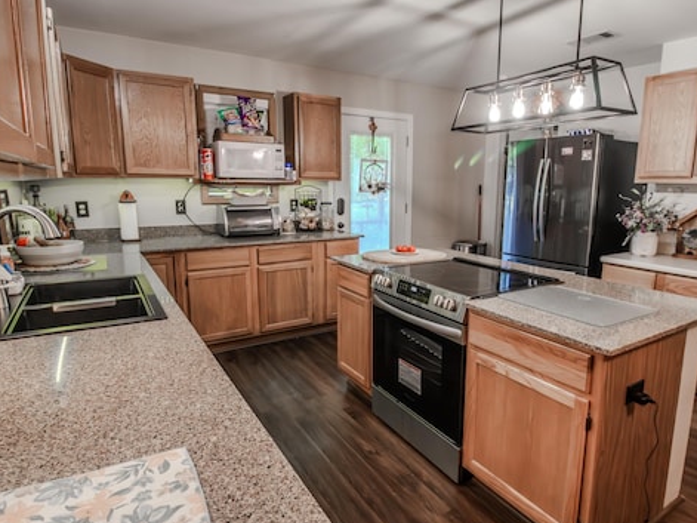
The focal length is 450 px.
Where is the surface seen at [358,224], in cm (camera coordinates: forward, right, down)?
(478, 12, -39)

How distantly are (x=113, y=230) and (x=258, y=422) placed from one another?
3342mm

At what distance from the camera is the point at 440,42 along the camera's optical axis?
3606 millimetres

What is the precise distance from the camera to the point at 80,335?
1.47m

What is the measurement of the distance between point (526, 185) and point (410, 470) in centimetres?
285

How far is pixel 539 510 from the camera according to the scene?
164 cm

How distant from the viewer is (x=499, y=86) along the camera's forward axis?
223cm

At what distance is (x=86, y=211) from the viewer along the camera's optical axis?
12.0ft

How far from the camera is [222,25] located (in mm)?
3325

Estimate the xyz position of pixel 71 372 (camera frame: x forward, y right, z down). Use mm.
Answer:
(1183, -691, 280)

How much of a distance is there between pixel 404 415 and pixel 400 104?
351 centimetres

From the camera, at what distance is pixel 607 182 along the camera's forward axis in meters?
3.59

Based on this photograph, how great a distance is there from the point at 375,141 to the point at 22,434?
4251mm

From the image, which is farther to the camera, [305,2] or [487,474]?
[305,2]

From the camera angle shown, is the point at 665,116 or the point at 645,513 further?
the point at 665,116

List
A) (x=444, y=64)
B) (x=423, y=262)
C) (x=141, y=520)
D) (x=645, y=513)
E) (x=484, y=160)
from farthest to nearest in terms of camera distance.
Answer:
(x=484, y=160) → (x=444, y=64) → (x=423, y=262) → (x=645, y=513) → (x=141, y=520)

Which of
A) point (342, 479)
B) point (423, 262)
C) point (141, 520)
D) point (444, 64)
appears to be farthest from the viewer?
point (444, 64)

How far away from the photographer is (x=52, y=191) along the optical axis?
11.5ft

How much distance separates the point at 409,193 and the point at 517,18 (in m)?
2.18

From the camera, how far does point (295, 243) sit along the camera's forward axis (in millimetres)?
3831

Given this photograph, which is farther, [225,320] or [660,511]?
[225,320]

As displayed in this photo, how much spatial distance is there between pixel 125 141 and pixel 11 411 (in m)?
2.82

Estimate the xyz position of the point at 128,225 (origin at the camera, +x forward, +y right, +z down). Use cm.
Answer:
(364, -169, -27)
